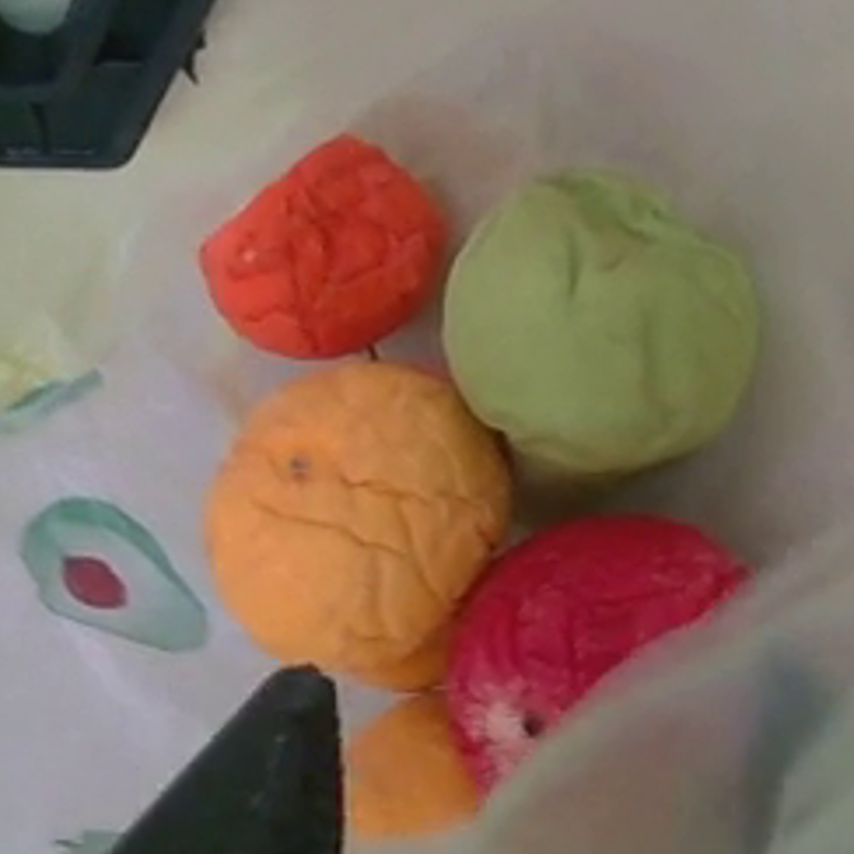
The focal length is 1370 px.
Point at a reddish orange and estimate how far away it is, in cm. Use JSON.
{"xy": [323, 250], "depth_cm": 33.7}
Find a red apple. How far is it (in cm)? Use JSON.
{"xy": [586, 635], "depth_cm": 25.8}
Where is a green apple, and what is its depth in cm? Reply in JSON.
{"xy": [603, 320], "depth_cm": 26.7}
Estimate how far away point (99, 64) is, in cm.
11.2
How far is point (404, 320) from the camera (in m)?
0.35
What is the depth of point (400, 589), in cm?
27.4
